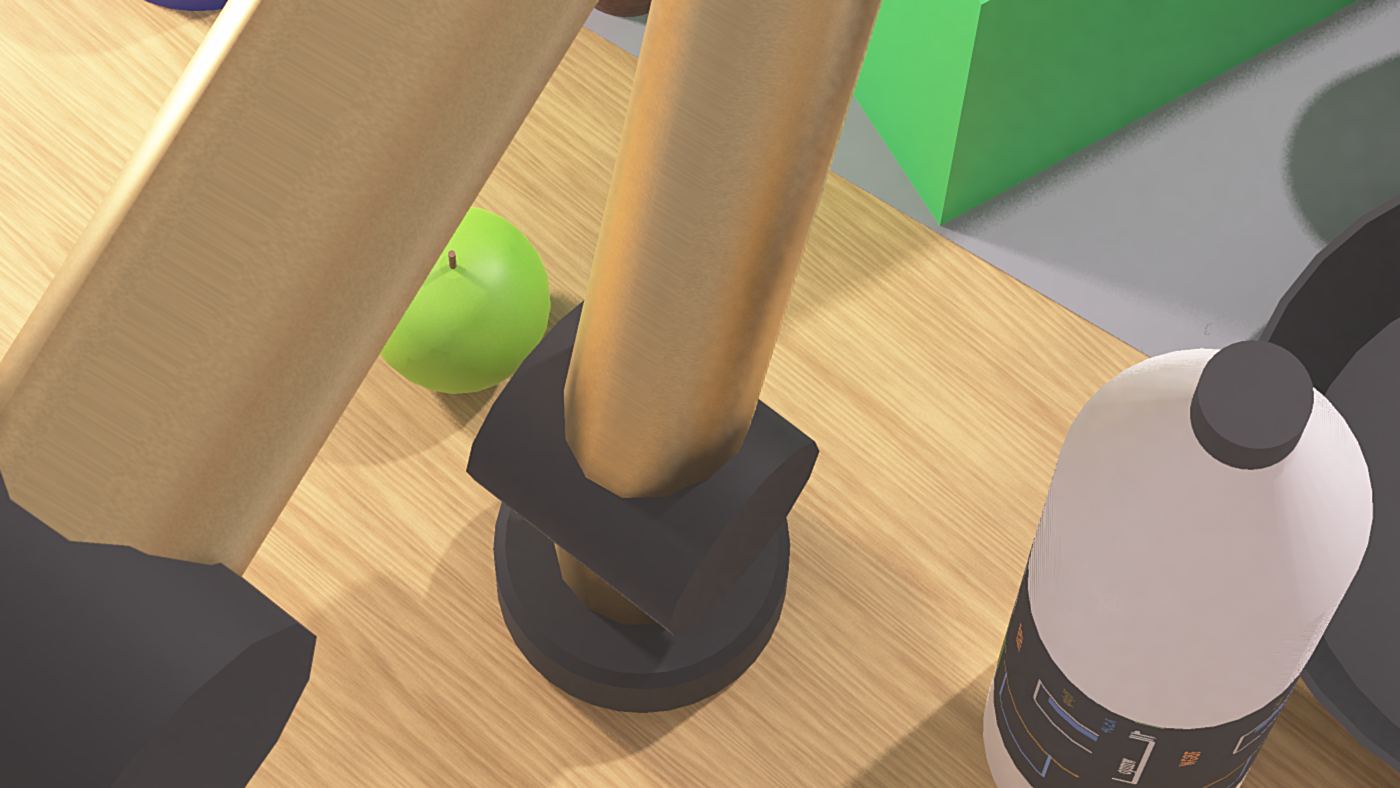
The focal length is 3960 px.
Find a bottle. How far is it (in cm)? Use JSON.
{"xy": [1178, 575], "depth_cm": 106.3}
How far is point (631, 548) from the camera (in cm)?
119.0
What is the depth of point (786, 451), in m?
1.192
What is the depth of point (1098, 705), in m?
1.153
